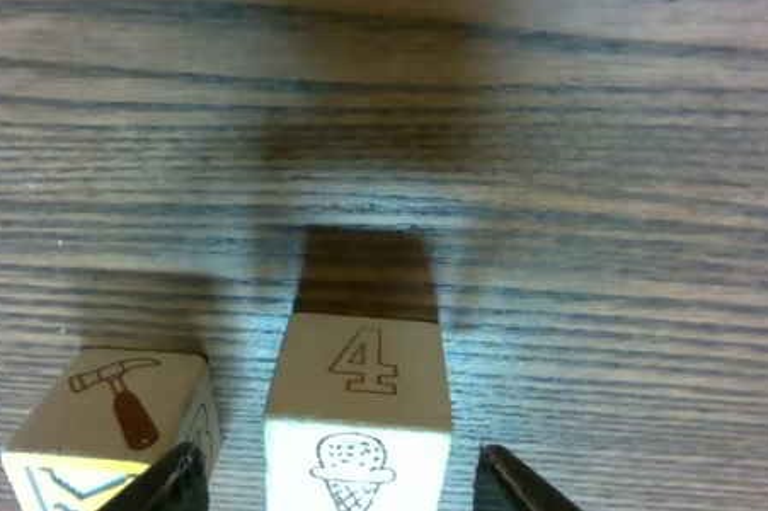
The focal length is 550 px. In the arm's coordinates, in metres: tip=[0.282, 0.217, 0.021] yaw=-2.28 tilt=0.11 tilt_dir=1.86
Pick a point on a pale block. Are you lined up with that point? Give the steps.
Pale block: at (356, 406)
Where the gripper would land: (336, 474)
Gap right in the image ≈ 0.003 m
Gap up in the image ≈ 0.015 m
Image right, in the arm's axes = (cos(yaw), sin(yaw)) = (cos(-2.28), sin(-2.28)) = (-0.651, -0.759)
Image up, in the arm's axes = (-sin(yaw), cos(yaw)) = (0.759, -0.651)
Move = gap right * image right + gap up * image up = 0.003 * (-0.651, -0.759) + 0.015 * (0.759, -0.651) = (0.009, -0.012) m
Target = tip + move = (0.282, 0.217) + (0.009, -0.012) = (0.291, 0.205) m
Distance to move = sqrt(0.009^2 + (-0.012)^2) = 0.015 m
Lined up (within 0.02 m)? 0.015 < 0.02, so yes
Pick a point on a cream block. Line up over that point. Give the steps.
Cream block: at (113, 426)
Where the gripper would land: (336, 474)
Gap right in the image ≈ -0.042 m
Gap up in the image ≈ 0.002 m
Image right, in the arm's axes = (cos(yaw), sin(yaw)) = (cos(-2.28), sin(-2.28)) = (-0.651, -0.759)
Image up, in the arm's axes = (-sin(yaw), cos(yaw)) = (0.759, -0.651)
Move = gap right * image right + gap up * image up = -0.042 * (-0.651, -0.759) + 0.002 * (0.759, -0.651) = (0.029, 0.031) m
Target = tip + move = (0.282, 0.217) + (0.029, 0.031) = (0.311, 0.248) m
Distance to move = sqrt(0.029^2 + 0.031^2) = 0.042 m
Lined up to begin with (within 0.02 m)? 0.042 >= 0.02, so no
